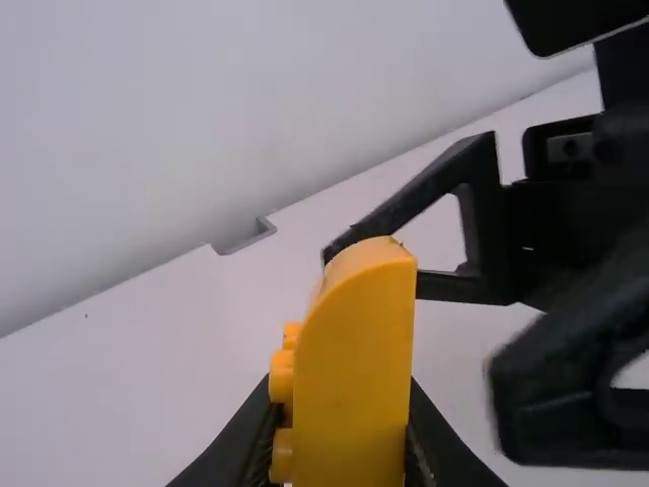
**Question:** Camera-wise, the yellow block near 355,346 or the surface at 136,286, which is closer?
**Answer:** the yellow block near 355,346

**Question:** The surface at 580,101 vs the surface at 190,325: is the first one nearer the camera?
**Answer:** no

**Question:** distance camera the surface at 593,226
Answer in m.
**Answer:** 0.121 meters

**Question:** Please verify whether the lens is less than 0.2 meters from the surface at 344,466.
**Answer:** yes

**Question:** What's the spatial distance between the surface at 136,286 and the surface at 344,466 in m?
**Answer:** 0.350 meters

**Question:** If you measured from the camera, how much farther would the surface at 427,73 be than the surface at 365,439 in m?
**Answer:** 0.451 meters

